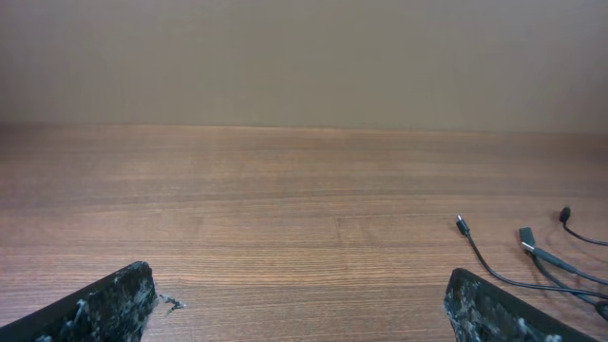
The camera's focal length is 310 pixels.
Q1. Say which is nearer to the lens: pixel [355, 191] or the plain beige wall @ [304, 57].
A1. pixel [355, 191]

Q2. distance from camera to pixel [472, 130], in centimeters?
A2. 65.2 cm

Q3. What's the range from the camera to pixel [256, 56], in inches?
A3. 21.6 in

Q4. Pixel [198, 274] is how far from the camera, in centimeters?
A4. 29.8 cm

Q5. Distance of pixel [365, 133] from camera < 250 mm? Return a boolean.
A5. false

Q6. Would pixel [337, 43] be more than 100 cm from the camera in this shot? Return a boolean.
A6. false

